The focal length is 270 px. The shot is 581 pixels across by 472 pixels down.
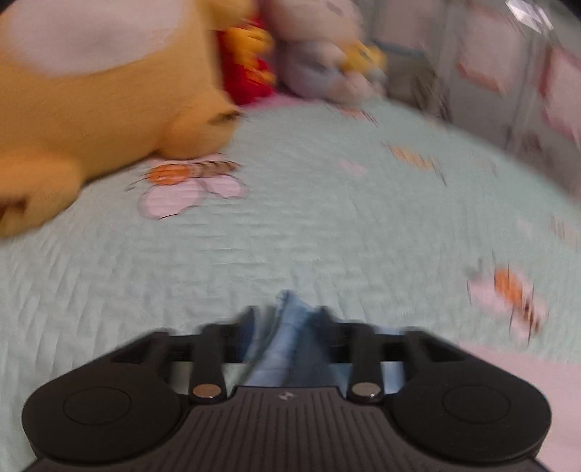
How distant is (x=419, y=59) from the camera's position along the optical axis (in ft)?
4.587

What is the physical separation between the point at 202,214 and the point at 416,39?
6.678 ft

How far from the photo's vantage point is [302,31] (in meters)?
0.601

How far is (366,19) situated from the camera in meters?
1.399

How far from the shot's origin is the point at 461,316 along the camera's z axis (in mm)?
182

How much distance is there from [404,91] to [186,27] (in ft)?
6.173

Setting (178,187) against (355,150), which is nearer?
(178,187)

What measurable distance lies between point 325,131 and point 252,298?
1.336ft

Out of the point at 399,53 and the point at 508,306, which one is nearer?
the point at 508,306

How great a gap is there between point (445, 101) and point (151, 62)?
197.7 cm

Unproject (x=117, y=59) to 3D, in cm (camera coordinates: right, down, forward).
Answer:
(-17.1, -18.8, 18.4)

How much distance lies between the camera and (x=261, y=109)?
1.892ft

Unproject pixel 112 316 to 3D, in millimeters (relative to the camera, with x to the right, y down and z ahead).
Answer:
(-115, 46, 147)

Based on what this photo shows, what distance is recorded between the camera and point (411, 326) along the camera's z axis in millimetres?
173

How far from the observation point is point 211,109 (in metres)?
0.319

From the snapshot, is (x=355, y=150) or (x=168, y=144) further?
(x=355, y=150)

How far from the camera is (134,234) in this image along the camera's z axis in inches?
8.16
